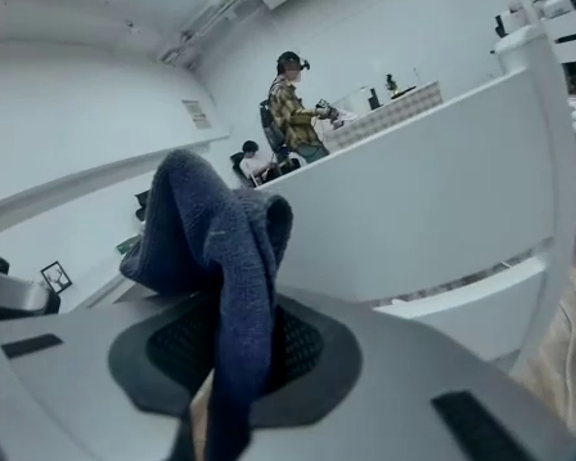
[INFO] point (260, 34) depth estimate: 7.1 ft.
[INFO] measured depth of point (412, 79): 7.2 ft.
[INFO] lens-to-point (343, 19) distance: 6.3 ft.
[INFO] point (122, 216) depth (from camera): 4.5 ft.
[INFO] point (412, 79) distance from point (160, 94): 11.9 ft.
[INFO] closest between point (160, 94) and point (309, 71): Point (160, 94).
